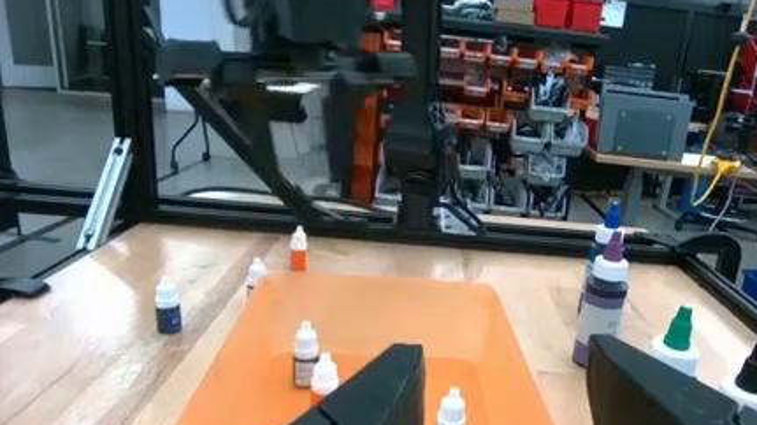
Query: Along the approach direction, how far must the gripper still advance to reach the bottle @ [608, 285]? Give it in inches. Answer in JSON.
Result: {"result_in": 13.2}
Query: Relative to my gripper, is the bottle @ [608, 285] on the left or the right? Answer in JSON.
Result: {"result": "right"}
